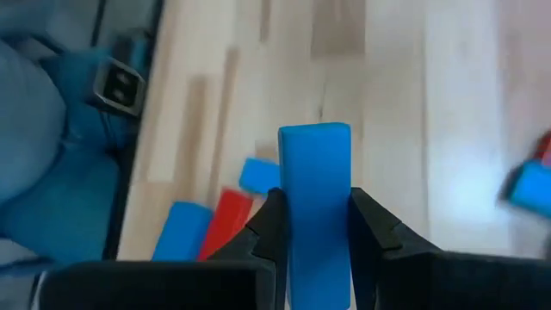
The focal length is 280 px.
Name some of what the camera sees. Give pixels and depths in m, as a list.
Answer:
- blue block [314,163]: 0.095 m

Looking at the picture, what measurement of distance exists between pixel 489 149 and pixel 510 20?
92 mm

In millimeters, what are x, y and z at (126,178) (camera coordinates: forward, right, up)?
(291, -160, -23)

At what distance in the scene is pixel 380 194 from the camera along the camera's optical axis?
196 millimetres

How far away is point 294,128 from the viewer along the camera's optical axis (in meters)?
0.097

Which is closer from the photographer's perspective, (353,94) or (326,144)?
(326,144)

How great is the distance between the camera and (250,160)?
22.4cm

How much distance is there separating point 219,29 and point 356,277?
0.283 m

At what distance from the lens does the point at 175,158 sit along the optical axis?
273mm

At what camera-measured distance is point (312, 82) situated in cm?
23.6

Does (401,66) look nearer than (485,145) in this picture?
No

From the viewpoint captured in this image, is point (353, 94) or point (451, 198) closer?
point (451, 198)

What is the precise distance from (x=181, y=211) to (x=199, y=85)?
0.429 ft

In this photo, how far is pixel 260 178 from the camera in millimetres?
216

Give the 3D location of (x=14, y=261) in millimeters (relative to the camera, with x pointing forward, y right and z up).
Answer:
(785, -752, -297)

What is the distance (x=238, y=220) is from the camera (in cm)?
21.8

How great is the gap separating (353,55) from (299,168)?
0.547 ft

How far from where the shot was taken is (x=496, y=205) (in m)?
0.169
